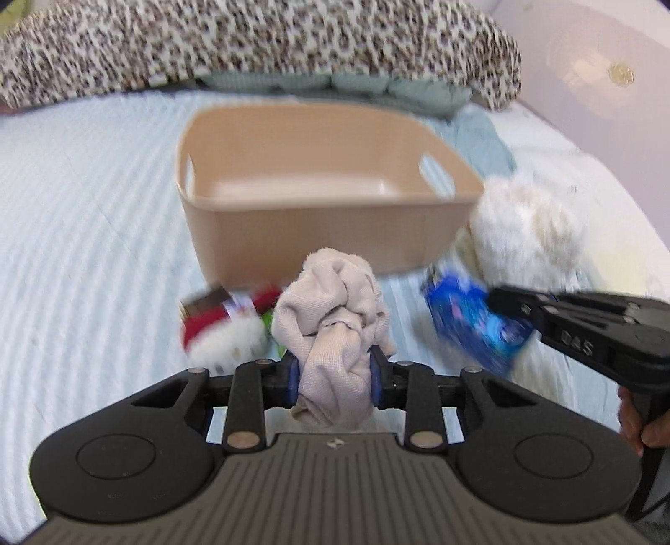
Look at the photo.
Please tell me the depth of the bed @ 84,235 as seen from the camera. 27.8 cm
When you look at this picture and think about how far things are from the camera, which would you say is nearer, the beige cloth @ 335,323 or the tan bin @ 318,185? The beige cloth
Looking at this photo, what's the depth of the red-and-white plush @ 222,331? 21.6 cm
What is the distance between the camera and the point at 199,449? 5.4 cm
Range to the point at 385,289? 33.9 cm
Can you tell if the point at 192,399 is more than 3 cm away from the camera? Yes
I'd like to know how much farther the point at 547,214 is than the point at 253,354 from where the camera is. 8.5 cm
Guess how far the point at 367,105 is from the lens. 69.8 cm
